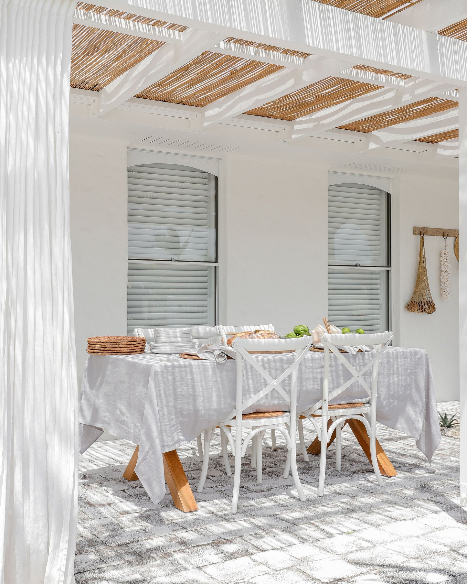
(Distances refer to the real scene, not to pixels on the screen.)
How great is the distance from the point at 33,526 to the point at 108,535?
0.93 m

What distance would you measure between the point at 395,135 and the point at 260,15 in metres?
3.03

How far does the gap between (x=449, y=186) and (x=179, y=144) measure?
3.40 meters

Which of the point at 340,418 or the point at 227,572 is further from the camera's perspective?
the point at 340,418

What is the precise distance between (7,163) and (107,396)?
5.80 ft

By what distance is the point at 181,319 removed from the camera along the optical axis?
18.6 ft

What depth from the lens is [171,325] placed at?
5.62 metres

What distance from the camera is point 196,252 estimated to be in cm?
574

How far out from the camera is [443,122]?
5031 millimetres

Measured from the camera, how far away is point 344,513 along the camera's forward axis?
319 cm

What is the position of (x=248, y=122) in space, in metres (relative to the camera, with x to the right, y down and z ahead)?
(0.13, -1.41, 5.05)

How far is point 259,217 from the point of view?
5.89 meters

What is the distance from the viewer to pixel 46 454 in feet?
6.82

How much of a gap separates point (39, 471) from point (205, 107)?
11.3 ft

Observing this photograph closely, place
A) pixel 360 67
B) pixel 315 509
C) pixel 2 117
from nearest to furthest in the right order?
pixel 2 117 < pixel 315 509 < pixel 360 67

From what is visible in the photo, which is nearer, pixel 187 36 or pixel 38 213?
pixel 38 213

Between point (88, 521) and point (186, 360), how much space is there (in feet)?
3.12

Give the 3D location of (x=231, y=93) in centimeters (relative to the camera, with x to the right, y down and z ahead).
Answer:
(-1, -147, 453)

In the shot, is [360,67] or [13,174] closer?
[13,174]

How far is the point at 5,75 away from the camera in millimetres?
2070

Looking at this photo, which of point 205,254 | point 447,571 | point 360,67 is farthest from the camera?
point 205,254

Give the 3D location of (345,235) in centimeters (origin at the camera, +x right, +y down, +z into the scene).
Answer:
(121, -60, 656)

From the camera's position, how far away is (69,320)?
214 cm
